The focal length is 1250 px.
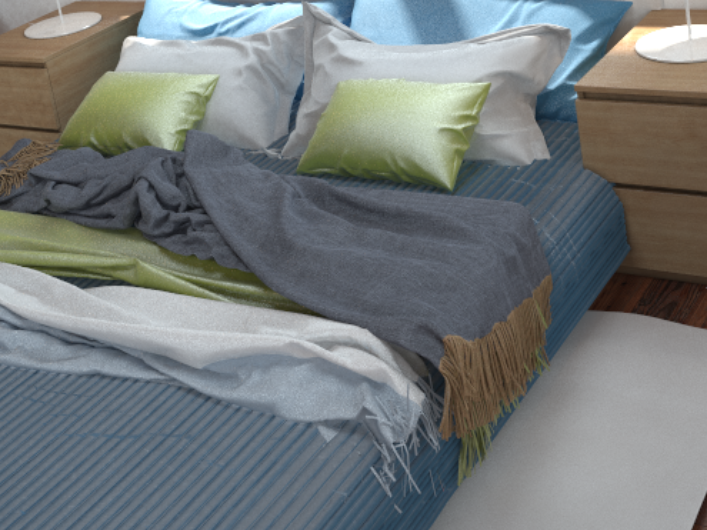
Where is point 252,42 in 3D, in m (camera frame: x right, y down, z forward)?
(-0.31, -0.67, 3.76)

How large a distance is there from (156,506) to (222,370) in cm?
34

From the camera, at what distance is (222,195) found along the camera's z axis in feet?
9.82

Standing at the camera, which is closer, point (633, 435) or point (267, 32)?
point (633, 435)

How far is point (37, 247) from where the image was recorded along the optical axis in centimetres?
307

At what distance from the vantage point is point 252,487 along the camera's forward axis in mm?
2253

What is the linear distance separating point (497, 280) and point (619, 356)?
51 centimetres

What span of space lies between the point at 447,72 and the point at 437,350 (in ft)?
3.75

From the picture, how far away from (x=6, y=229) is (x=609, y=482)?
1587 mm

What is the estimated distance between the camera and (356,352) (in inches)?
93.9

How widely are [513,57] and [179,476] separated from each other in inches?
60.2

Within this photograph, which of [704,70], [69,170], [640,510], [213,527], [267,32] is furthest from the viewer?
[267,32]

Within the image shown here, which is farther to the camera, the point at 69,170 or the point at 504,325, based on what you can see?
the point at 69,170

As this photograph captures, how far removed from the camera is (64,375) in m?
2.67

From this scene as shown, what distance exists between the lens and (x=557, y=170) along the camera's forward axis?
3168mm

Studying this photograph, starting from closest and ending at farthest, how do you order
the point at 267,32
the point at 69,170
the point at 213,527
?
the point at 213,527
the point at 69,170
the point at 267,32

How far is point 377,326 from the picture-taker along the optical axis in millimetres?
2399

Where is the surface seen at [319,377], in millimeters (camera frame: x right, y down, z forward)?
(-64, 200, 2409)

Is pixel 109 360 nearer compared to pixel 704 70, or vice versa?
pixel 109 360

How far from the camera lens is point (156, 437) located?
2.42 m

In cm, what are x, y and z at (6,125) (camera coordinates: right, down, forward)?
(-121, -48, 433)

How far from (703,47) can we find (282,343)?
1.41 m

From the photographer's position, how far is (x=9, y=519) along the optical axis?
2.28 meters
